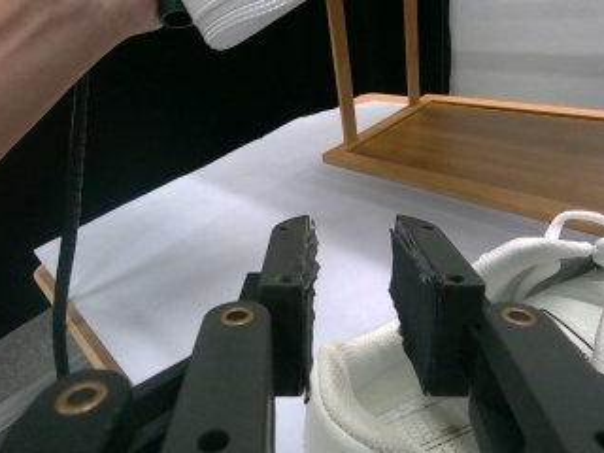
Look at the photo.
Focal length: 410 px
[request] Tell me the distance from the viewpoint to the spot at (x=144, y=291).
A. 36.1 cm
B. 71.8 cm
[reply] A
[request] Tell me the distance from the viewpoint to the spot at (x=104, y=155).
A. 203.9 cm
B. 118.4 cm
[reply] B
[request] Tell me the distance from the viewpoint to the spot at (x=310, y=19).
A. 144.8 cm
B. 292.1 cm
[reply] A
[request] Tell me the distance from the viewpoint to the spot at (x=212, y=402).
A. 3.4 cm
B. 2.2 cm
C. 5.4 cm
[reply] C
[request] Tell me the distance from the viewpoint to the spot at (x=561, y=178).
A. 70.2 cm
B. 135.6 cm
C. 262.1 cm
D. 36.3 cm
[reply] D
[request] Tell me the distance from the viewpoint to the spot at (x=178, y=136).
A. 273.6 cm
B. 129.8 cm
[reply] B
